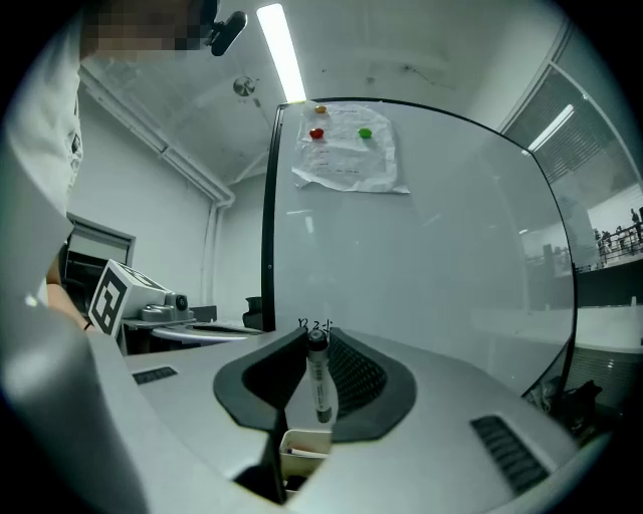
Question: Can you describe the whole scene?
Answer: This is a wide, fisheye view of a pale room with a large whiteboard standing in it. A crumpled sheet of paper is held on the board by colored round magnets, and a marker sits between the dark gripper fingers in front. Part of a person in light clothing is at the left, near a box with a black and white pattern.

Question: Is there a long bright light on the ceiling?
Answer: Yes, a long bright light is on the ceiling.

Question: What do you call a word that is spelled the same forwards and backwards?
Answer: A word spelled the same forwards and backwards is called a palindrome.

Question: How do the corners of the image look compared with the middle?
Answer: Much darker, nearly black.

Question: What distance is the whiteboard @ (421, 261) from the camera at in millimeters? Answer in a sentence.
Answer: The z-distance from the camera to the whiteboard @ (421, 261) is 212 mm.

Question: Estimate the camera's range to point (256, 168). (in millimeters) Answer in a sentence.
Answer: The z-distance from the camera to point (256, 168) is 2430 mm.

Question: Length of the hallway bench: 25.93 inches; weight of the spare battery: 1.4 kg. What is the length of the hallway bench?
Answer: The hallway bench is 25.93 inches long.

